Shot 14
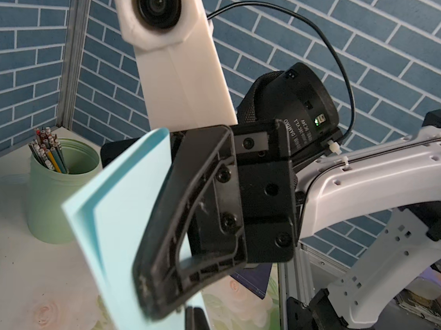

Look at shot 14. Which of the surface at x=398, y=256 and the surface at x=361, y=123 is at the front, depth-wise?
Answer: The surface at x=398, y=256.
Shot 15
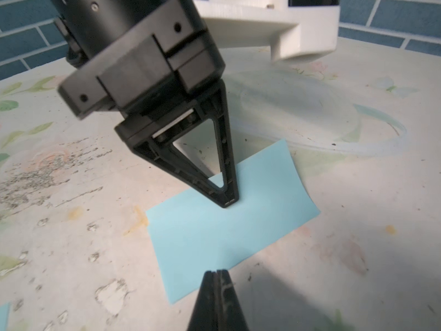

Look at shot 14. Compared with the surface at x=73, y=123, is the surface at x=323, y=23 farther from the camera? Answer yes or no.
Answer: No.
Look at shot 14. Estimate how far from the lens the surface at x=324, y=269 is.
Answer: 30.5 inches.
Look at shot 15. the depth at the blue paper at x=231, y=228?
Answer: 5.4 inches.
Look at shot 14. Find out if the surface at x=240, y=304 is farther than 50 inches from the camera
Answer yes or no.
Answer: No.
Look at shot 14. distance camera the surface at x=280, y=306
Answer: 23.6 inches.
